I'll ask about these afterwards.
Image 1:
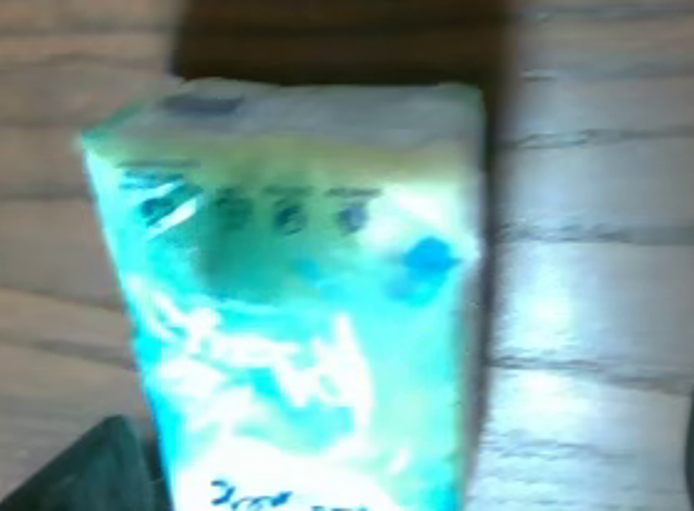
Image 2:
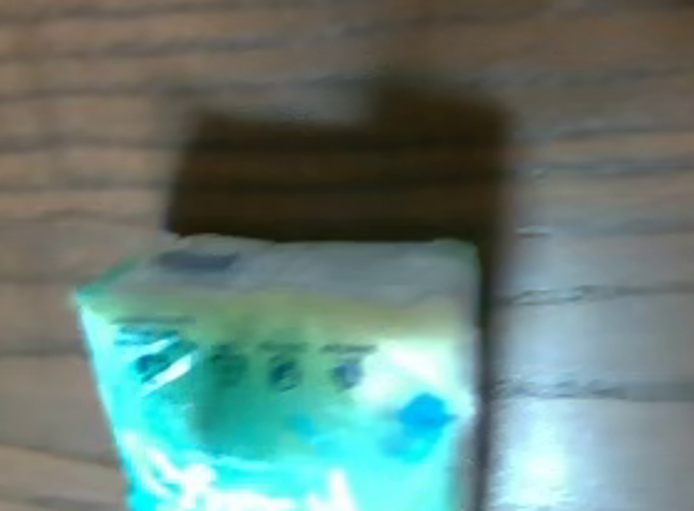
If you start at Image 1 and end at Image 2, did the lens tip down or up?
Up
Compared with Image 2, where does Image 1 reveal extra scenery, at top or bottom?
Bottom
